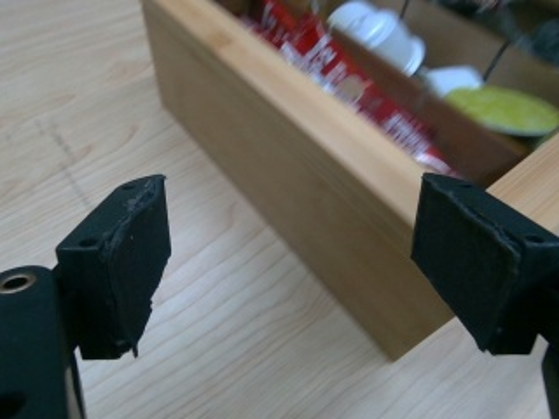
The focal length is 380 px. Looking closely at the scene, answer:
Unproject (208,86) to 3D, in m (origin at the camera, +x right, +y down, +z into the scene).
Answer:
(-0.037, -0.064, 0.197)

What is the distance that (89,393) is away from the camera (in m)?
0.16

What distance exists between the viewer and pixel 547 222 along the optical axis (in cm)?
13.2

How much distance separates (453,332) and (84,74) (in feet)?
1.01

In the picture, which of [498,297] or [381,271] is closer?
[498,297]

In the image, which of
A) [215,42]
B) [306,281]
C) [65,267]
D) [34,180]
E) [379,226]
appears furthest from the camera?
[34,180]

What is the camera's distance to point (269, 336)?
0.18 meters

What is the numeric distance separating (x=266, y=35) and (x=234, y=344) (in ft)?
0.59

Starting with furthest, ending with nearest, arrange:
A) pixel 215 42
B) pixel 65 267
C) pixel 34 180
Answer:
pixel 34 180 → pixel 215 42 → pixel 65 267

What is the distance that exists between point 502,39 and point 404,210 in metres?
0.17

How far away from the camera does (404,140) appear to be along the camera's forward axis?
18.7cm

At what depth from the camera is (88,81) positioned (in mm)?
285

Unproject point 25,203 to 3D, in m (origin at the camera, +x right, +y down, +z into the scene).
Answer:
(-0.150, -0.004, 0.217)

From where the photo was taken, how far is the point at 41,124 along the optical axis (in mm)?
255

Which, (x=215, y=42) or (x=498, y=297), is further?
(x=215, y=42)

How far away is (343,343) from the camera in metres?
0.19

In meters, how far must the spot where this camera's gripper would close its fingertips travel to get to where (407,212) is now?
0.04

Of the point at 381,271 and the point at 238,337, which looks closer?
the point at 381,271

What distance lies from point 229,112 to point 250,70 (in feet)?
0.11

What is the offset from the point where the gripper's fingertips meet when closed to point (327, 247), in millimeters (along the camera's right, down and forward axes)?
(16, 15, 64)

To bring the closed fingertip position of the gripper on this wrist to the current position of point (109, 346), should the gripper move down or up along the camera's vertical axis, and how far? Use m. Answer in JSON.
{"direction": "down", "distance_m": 0.025}

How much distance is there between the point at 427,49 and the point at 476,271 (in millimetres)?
217

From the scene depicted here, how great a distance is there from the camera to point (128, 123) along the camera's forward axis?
26.2 centimetres

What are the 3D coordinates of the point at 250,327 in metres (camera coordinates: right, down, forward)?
(-0.014, 0.058, 0.187)

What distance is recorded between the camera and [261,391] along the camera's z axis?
0.559 feet

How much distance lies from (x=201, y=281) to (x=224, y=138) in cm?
8.0

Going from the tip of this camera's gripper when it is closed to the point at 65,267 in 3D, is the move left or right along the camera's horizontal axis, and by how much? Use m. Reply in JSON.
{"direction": "left", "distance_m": 0.046}
